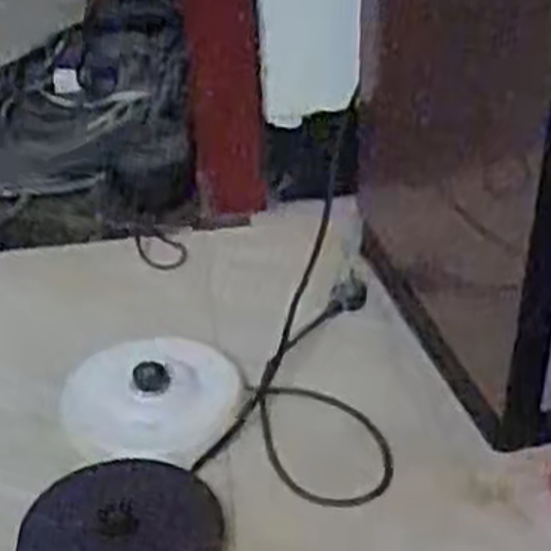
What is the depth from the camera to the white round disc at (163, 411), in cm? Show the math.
Opposite edges: (59, 401), (244, 401)
True size parallel to the image plane: about 16.7 cm
Apparent size = 244 - 59 = 185 px
Focal length: about 1090 px
Depth = focal length * true size / apparent size = 1090 * 16.7 / 185 = 98.4 cm
